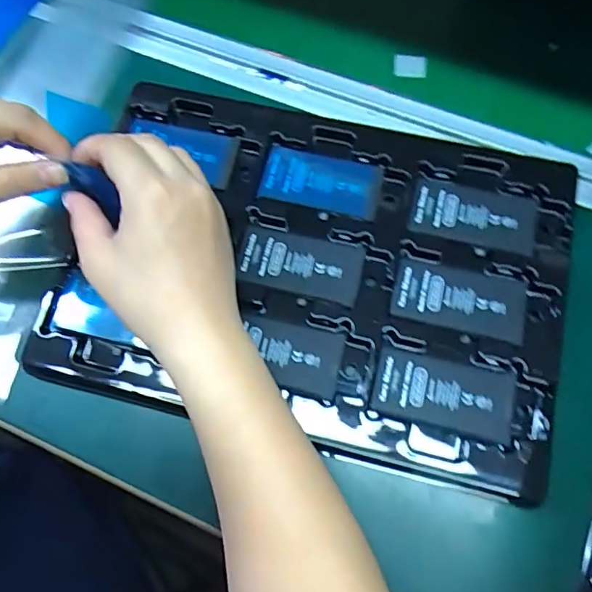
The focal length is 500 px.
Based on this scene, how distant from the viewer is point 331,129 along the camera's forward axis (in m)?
0.371

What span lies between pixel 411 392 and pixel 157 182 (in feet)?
0.637

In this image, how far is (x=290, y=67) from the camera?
16.01 inches

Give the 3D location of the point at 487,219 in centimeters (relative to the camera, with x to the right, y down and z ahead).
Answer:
(13.1, -5.3, 34.7)

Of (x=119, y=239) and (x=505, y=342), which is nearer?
(x=119, y=239)

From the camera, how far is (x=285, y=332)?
1.080 ft

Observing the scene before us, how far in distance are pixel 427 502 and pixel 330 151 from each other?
24.5 cm

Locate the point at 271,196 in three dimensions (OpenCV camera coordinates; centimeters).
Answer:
(-1.8, -7.1, 36.2)

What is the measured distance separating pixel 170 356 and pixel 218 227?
0.077 m

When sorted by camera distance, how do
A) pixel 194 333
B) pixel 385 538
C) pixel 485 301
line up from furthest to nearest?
1. pixel 485 301
2. pixel 385 538
3. pixel 194 333

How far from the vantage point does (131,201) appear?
0.247 m

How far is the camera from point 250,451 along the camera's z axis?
24.6 cm

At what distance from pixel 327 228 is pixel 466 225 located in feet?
0.312

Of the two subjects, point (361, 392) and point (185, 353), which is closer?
point (185, 353)

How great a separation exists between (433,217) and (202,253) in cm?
17.3

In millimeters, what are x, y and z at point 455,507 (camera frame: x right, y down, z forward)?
(93, 124, 297)

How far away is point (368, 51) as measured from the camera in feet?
1.379

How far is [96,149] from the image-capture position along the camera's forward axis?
0.864 feet

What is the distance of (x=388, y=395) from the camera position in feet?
1.039

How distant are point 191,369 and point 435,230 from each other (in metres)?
0.197

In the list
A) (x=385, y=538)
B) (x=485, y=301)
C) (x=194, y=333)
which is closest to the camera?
(x=194, y=333)

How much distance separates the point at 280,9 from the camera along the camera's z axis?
1.429ft

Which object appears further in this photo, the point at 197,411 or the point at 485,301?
the point at 485,301
